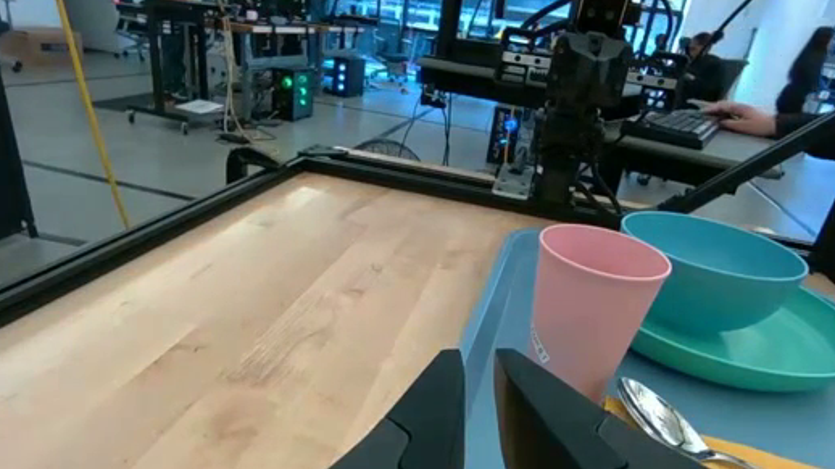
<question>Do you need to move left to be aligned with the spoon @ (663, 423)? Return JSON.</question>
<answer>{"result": false}</answer>
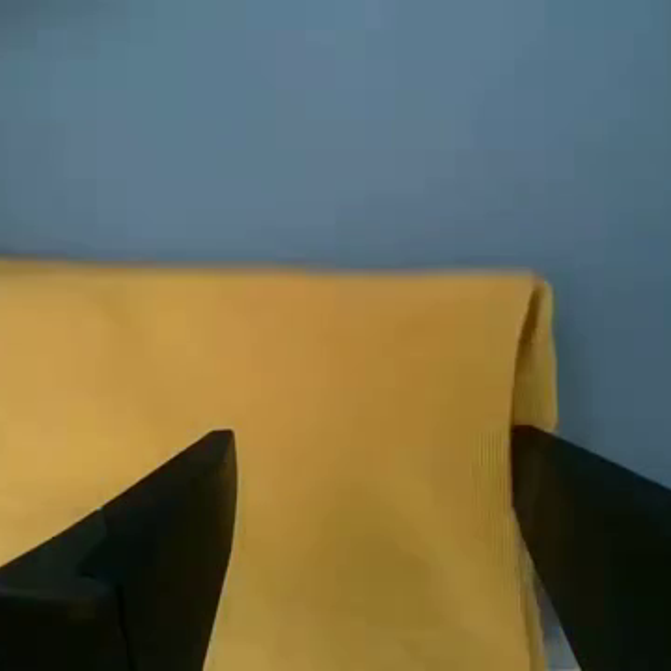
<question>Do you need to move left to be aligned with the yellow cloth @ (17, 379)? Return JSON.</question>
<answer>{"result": true}</answer>
